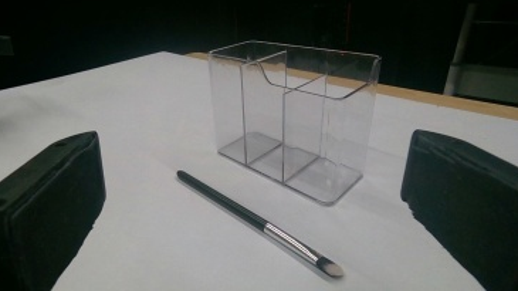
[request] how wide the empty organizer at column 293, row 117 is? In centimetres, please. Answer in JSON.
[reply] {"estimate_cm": 13.3}
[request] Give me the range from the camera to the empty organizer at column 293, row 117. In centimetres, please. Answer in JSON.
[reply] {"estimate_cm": 22.1}
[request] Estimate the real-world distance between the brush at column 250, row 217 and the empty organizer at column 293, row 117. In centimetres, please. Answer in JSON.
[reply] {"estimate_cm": 7.8}
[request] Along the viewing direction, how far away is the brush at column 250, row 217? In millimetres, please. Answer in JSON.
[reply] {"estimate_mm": 218}
